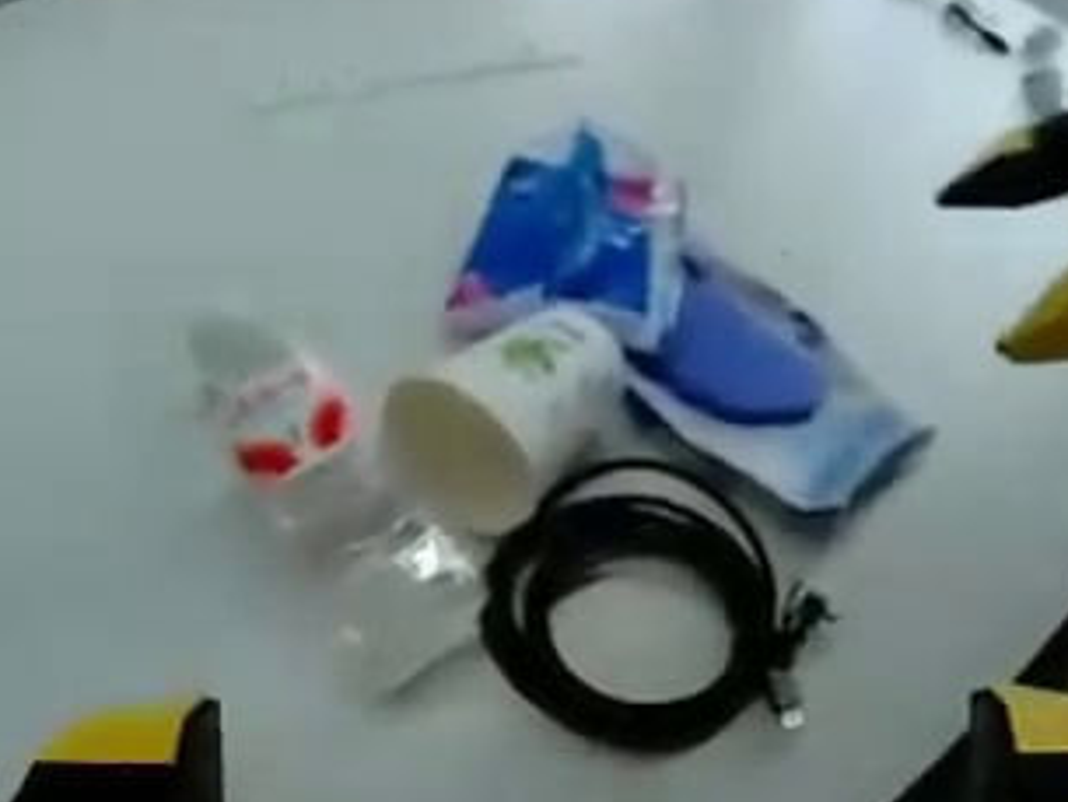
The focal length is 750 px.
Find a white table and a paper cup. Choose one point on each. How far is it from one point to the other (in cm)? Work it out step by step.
White table: at (82, 229), depth: about 38.9 cm
Paper cup: at (502, 418), depth: about 25.0 cm
Offset in the image plane: about 30.9 cm
Depth offset = 38.9 - 25.0 = 13.9 cm
Distance = sqrt(offset in the image plane^2 + depth offset^2) = sqrt(30.9^2 + 13.9^2) = 33.9 cm
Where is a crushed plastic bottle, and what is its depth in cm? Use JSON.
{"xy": [299, 446], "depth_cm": 24.2}
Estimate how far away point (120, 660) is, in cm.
23.0
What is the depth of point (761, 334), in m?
0.382
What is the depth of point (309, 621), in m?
0.256
